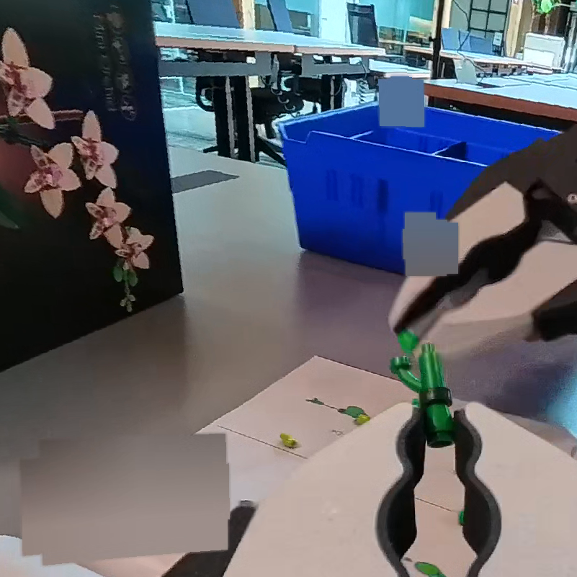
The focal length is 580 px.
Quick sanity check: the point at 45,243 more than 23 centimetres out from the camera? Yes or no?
yes
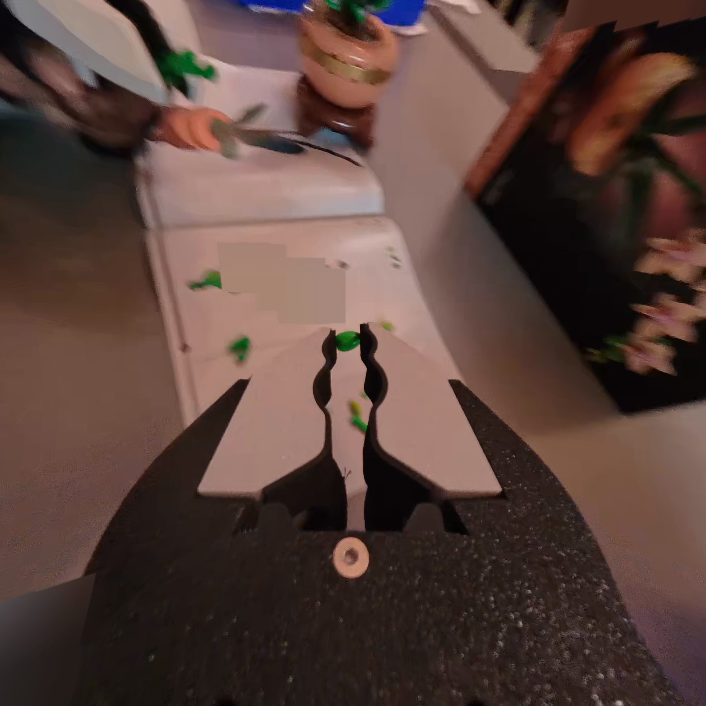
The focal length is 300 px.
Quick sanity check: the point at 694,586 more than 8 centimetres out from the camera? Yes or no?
yes
